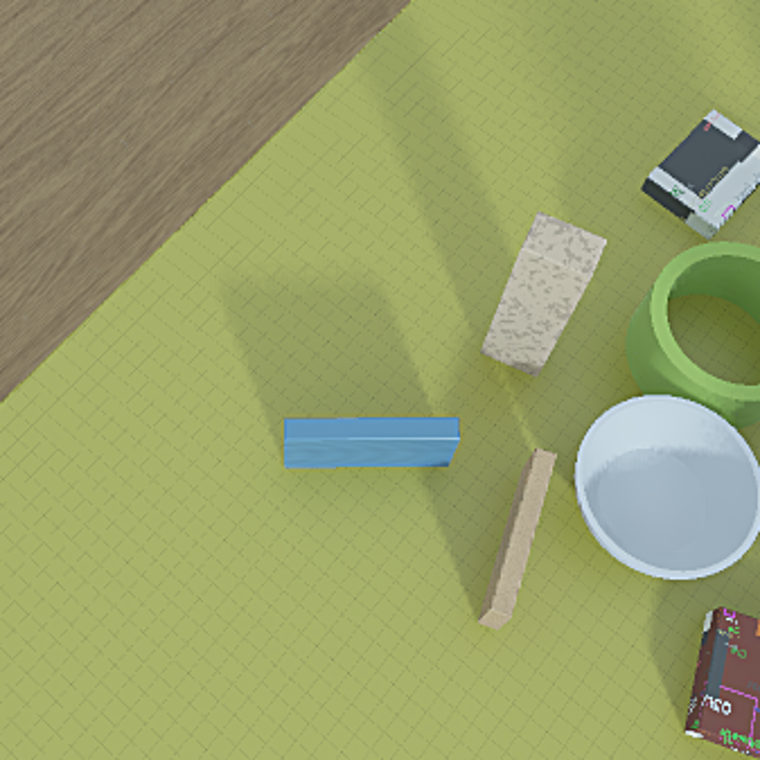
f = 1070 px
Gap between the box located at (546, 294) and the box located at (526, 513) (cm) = 5.4
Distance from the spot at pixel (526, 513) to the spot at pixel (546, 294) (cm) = 10.9
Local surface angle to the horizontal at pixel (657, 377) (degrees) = 90
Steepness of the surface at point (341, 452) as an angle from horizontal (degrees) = 90
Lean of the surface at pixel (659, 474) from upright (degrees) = 90
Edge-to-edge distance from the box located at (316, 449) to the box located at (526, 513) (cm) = 3.8
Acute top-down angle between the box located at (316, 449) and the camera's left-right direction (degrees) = 2
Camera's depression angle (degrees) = 68
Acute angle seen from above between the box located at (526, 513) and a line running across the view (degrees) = 71
